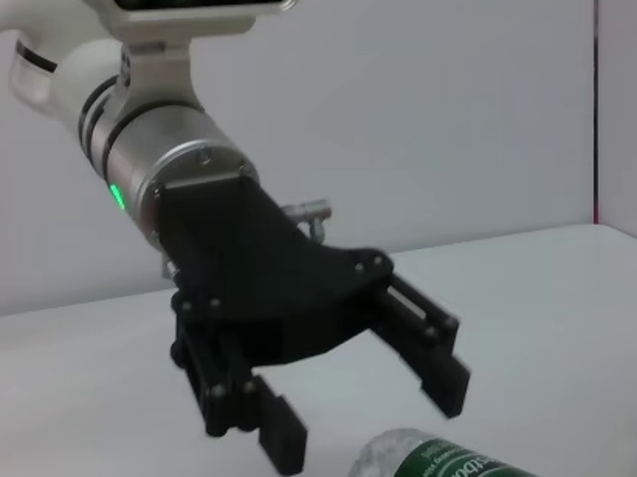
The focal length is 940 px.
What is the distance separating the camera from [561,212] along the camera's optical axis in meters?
0.94

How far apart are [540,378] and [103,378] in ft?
1.01

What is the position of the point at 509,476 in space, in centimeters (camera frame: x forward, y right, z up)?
(39.0, 8.0, -10.0)

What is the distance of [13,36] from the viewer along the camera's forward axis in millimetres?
795

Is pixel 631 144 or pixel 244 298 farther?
pixel 631 144

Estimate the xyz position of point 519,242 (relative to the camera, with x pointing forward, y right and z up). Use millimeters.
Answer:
(904, 196, -4)

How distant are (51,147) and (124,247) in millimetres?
108

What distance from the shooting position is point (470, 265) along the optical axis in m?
0.85

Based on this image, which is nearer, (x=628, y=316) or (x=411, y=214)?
(x=628, y=316)

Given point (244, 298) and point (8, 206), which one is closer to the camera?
point (244, 298)

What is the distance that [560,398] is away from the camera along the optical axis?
23.00 inches

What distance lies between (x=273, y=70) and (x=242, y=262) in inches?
21.03

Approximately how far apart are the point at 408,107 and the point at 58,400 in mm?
417

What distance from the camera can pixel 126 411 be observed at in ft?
2.06

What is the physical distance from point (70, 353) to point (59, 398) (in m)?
0.08

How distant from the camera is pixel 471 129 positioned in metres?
0.90

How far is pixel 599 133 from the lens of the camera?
3.009 feet

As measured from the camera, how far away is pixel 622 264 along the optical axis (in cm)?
81.7

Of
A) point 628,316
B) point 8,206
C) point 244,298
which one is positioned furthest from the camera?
point 8,206

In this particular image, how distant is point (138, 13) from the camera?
1.100 ft

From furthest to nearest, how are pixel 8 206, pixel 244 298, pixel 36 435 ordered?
pixel 8 206 → pixel 36 435 → pixel 244 298

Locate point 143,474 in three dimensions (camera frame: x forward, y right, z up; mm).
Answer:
(544, -100, -135)

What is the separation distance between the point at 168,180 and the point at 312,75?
0.49m
